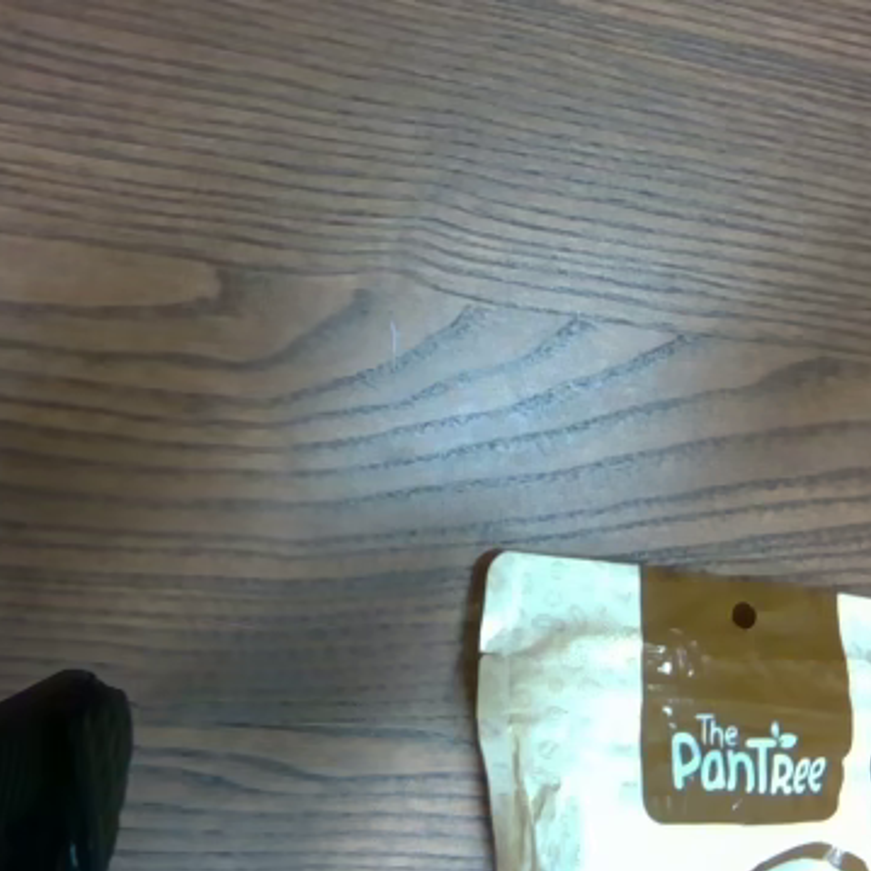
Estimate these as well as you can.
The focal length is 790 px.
Determine whether the packet is within 3 in of the end-effector fingertips. (Y/N) -> N.
